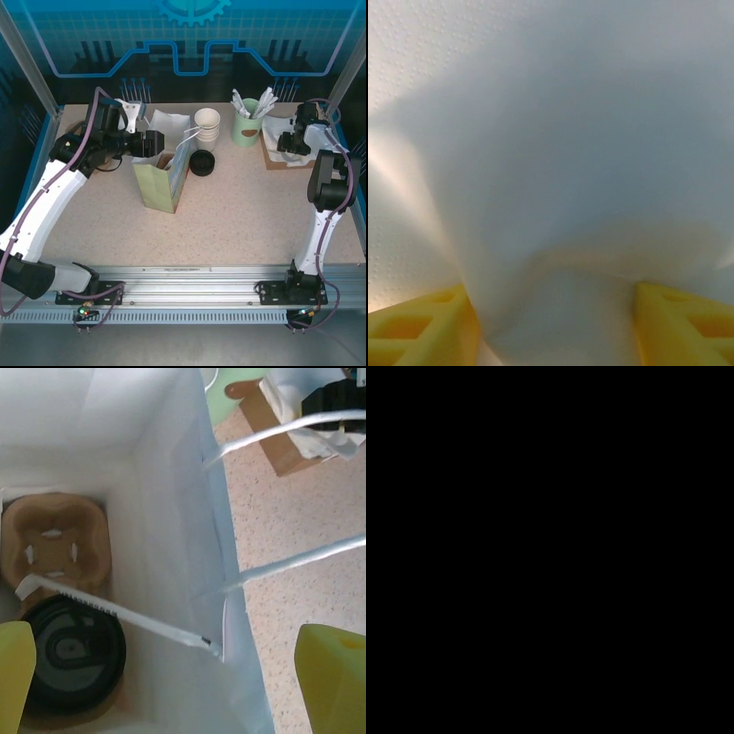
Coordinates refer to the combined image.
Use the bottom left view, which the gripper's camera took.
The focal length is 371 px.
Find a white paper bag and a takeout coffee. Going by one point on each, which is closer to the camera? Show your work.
White paper bag: at (94, 403), depth ≈ 23.1 cm
Takeout coffee: at (76, 666), depth ≈ 27.0 cm
Comparison: 23.1 < 27.0
Answer: white paper bag
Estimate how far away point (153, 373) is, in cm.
21.5
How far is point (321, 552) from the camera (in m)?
0.14
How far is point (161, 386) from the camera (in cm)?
22.6
